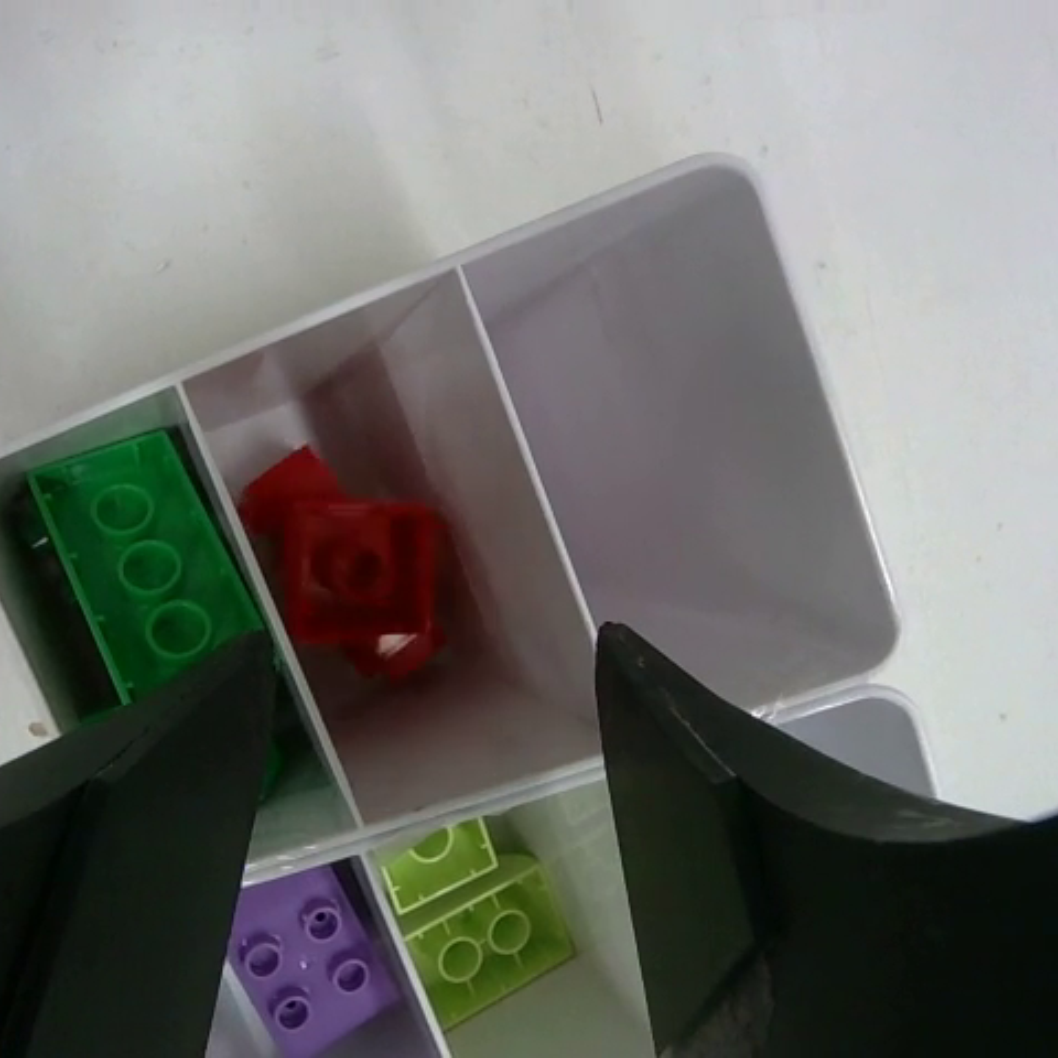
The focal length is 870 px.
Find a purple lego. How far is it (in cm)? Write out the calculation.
Pixel: (311, 970)
Opposite edges: (248, 990), (359, 927)
Span in the image = √((359 - 248)² + (990 - 927)²) = 128 px
Actual span ≈ 3.0 cm
Distance = focal length × actual span / span in the image = 870 × 3.0 / 128 = 20.4 cm
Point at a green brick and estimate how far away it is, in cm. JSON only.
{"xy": [492, 935], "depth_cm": 25.1}
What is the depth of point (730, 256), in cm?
15.4
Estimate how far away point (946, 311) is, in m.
0.328
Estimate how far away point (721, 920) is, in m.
0.078
